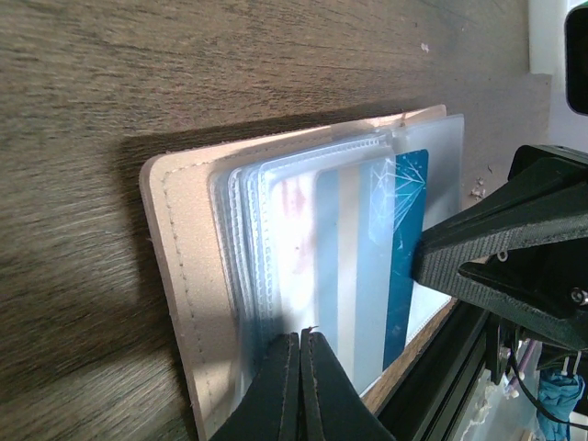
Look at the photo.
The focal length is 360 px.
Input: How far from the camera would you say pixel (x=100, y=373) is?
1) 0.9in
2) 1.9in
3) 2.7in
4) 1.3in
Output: 3)
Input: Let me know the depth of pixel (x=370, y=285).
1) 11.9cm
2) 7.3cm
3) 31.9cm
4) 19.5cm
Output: 1)
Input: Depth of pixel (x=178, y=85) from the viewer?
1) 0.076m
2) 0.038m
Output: 1)
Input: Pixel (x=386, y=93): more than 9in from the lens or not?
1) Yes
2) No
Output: 2)
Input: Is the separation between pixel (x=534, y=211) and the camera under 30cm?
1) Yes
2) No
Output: 1)
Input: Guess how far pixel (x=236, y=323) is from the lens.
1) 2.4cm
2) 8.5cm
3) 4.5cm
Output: 2)
